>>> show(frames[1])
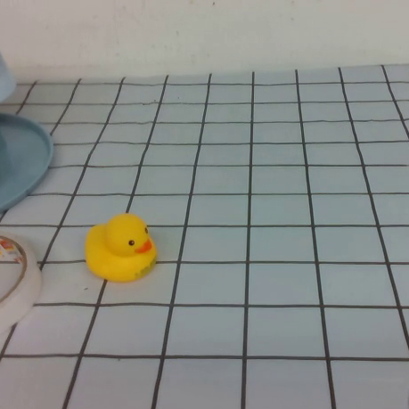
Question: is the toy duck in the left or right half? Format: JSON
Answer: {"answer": "left"}

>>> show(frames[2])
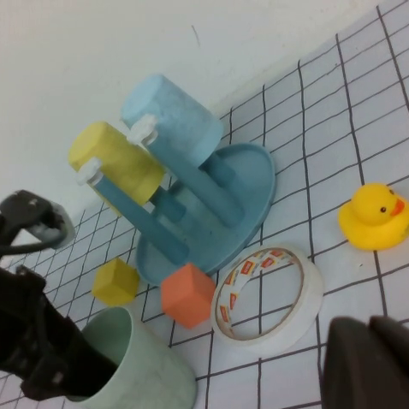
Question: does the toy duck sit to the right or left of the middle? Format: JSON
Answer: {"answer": "right"}

